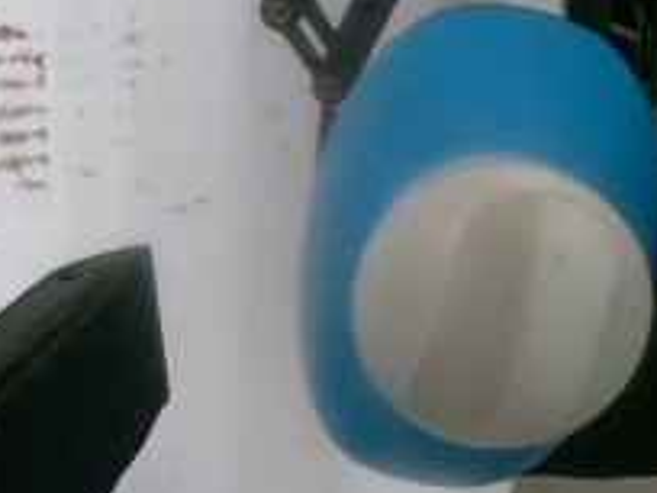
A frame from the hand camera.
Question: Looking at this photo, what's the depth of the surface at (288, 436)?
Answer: about 34.0 cm

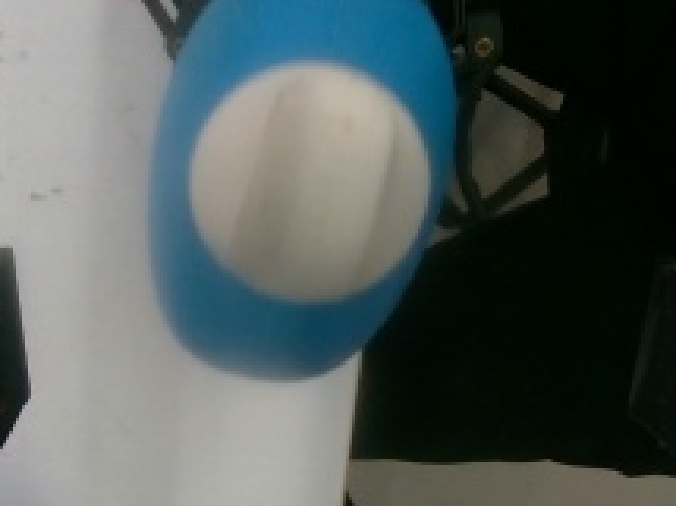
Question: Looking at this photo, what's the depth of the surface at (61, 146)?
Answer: about 30.0 cm

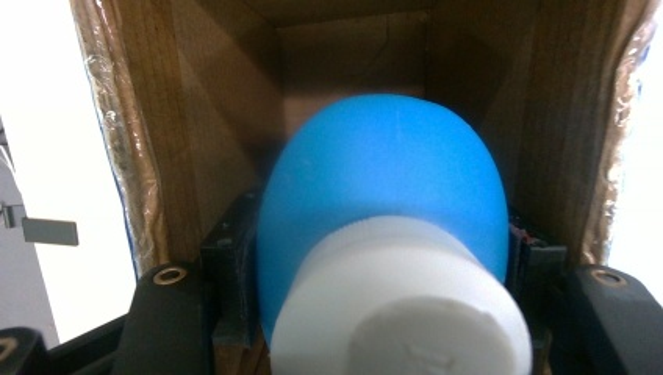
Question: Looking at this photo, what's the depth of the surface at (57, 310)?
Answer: about 29.3 cm

